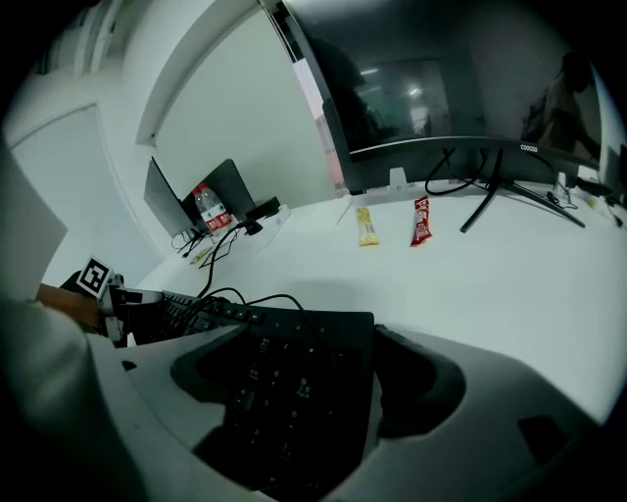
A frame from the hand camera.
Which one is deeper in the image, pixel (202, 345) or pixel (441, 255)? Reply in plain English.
Pixel (441, 255) is further.
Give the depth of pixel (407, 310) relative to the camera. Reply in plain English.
Approximately 103mm.
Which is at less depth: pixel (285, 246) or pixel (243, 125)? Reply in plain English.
I'd say pixel (285, 246).
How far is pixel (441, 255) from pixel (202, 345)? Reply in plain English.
Looks like 203mm.
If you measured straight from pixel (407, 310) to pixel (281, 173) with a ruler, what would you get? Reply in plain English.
I'd say 682mm.
